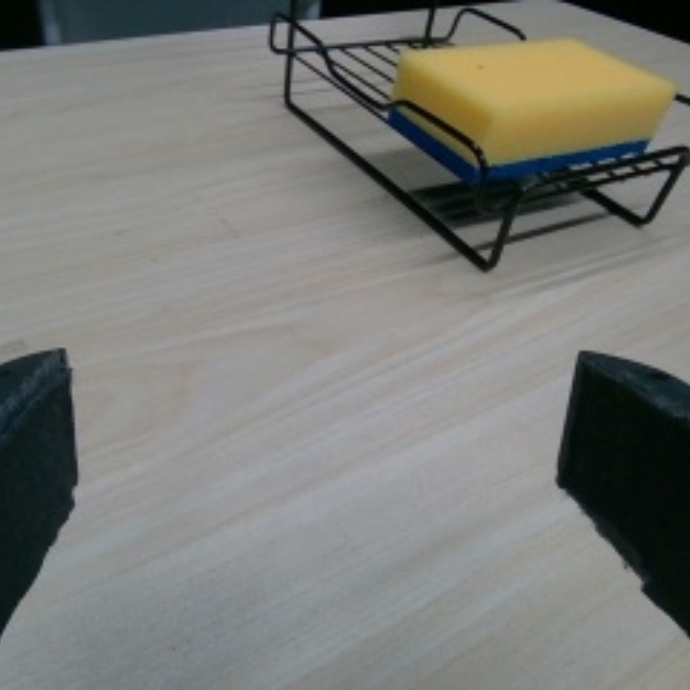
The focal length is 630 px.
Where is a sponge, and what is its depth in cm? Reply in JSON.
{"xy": [550, 102], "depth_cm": 26.3}
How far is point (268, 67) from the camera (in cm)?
45.4
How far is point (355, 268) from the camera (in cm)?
28.3
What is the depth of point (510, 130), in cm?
25.9
